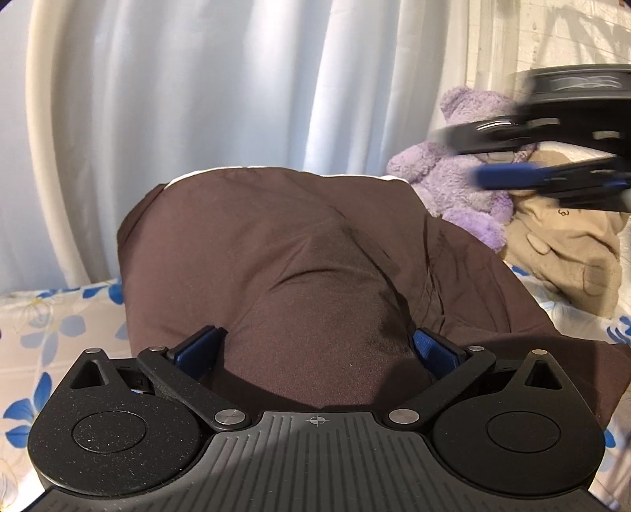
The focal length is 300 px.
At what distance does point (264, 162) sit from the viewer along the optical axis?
521 millimetres

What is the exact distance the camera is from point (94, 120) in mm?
301

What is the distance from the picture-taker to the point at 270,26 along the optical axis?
1.207 feet

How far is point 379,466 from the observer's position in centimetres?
4.6

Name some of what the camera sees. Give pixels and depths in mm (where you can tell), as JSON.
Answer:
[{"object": "floral bed sheet", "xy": [47, 315]}, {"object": "purple teddy bear", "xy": [465, 185], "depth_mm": 515}, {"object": "large dark brown garment", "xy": [300, 252]}, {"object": "beige soft toy", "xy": [568, 244], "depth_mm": 386}]

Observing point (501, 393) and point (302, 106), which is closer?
point (501, 393)

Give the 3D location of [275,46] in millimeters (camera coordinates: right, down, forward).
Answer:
(-73, -378, 396)

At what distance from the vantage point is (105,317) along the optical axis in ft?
0.861

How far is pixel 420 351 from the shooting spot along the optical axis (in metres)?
0.126

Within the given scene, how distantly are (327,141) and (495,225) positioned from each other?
35.7 centimetres

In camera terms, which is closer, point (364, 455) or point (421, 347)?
point (364, 455)

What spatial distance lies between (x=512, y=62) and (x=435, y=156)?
33.0 cm

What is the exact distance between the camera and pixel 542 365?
73mm

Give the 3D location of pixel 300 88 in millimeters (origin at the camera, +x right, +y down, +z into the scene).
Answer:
(-32, -329, 472)

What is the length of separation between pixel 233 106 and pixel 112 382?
0.480 metres

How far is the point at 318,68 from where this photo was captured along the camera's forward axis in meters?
0.463

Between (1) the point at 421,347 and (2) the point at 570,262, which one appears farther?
(2) the point at 570,262

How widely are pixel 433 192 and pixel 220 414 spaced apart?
581 millimetres
